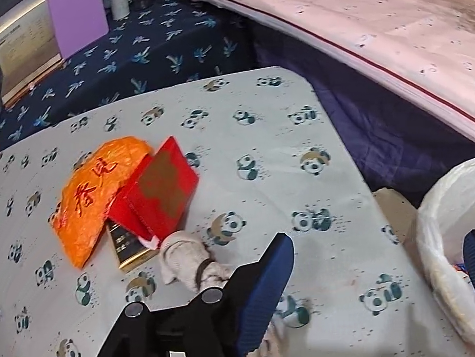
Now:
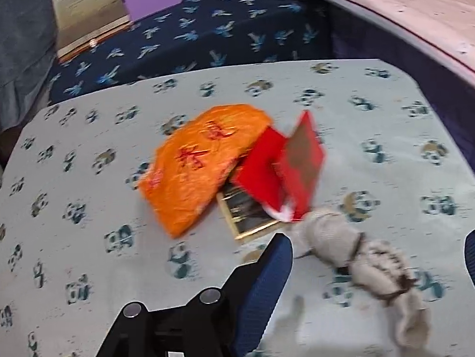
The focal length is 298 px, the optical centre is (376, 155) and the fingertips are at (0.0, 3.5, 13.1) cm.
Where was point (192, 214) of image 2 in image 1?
[87, 247]
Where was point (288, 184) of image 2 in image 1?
[141, 215]
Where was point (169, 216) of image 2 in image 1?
[72, 250]
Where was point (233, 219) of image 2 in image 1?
[116, 249]
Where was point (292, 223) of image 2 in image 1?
[162, 251]
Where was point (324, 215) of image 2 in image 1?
[175, 242]
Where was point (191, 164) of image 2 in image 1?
[84, 200]
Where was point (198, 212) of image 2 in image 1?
[91, 244]
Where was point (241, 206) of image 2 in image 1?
[122, 236]
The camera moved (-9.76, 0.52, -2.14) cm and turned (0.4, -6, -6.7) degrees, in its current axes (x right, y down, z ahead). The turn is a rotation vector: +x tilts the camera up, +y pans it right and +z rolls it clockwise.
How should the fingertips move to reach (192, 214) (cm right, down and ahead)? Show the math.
In image 1: (87, 247)
Lens distortion: too large to triangulate
Depth by eye ≈ 20.7 cm
Right of the camera ≈ -15.2 cm
Down from the camera ≈ 4.9 cm
Offset = (right, down, depth) − fingertips = (-15.2, 4.9, 20.7) − (0.0, 3.5, 13.1) = (-15.2, 1.4, 7.6) cm
Between the fingers? no
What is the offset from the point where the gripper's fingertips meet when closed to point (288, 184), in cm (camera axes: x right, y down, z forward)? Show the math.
In image 1: (141, 215)
Lens distortion: too large to triangulate
Depth by eye ≈ 21.3 cm
Right of the camera ≈ -6.5 cm
Down from the camera ≈ 2.2 cm
Offset = (right, down, depth) − fingertips = (-6.5, 2.2, 21.3) − (0.0, 3.5, 13.1) = (-6.5, -1.3, 8.2) cm
Between the fingers? no
